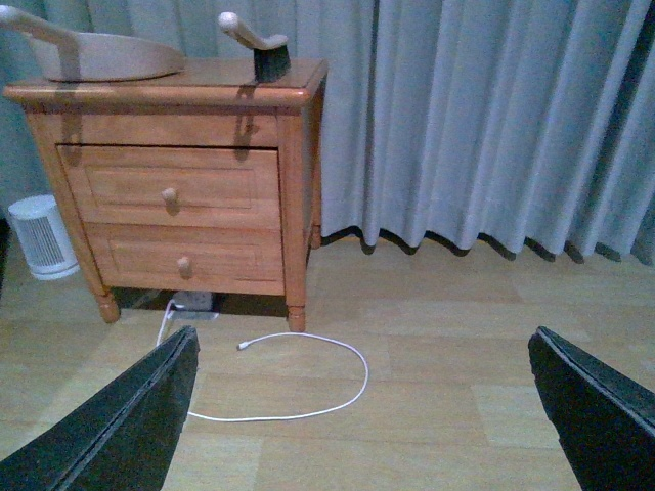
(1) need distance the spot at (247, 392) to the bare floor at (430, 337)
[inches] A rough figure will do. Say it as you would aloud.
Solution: sixteen inches
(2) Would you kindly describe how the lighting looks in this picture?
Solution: The lighting is fairly dim and soft, with the edges of the picture looking darker.
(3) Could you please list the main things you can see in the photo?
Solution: Wooden chest of drawers, curtain, white cable, floor
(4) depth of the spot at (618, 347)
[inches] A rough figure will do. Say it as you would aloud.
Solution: thirty-four inches
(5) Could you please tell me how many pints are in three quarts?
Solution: There are six pints in three quarts.
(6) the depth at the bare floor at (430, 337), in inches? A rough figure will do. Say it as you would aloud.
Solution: thirty-five inches
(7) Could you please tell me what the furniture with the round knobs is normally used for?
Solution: It is normally used for storing things such as clothes or household items.
